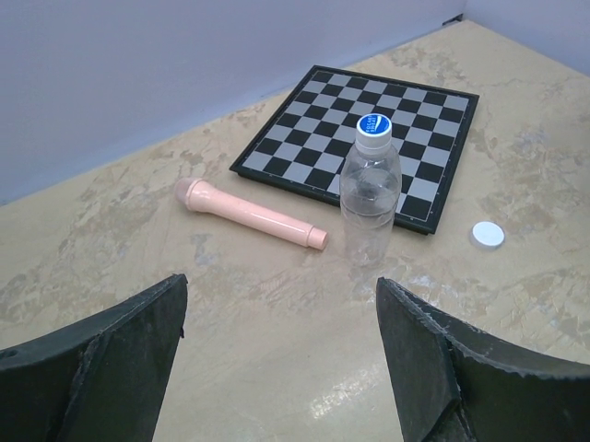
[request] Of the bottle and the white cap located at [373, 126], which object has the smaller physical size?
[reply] The white cap.
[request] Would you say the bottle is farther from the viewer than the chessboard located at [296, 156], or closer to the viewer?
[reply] Closer.
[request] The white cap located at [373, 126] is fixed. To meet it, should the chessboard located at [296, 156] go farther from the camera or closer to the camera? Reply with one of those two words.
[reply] Closer.
